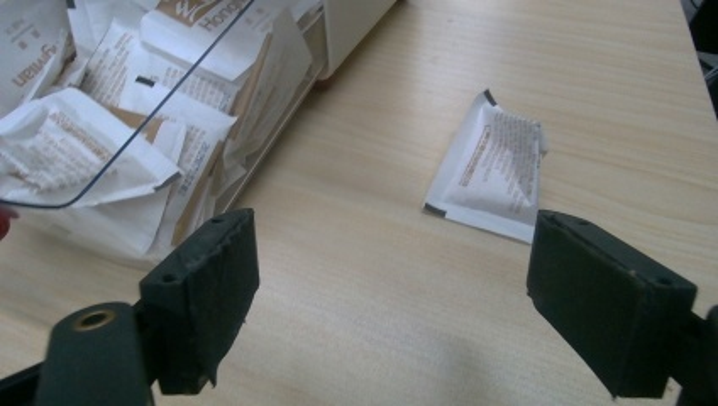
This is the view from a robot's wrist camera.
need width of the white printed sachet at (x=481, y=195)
It measures about 4.5 cm.

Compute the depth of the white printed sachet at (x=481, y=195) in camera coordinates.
Approximately 15.8 cm.

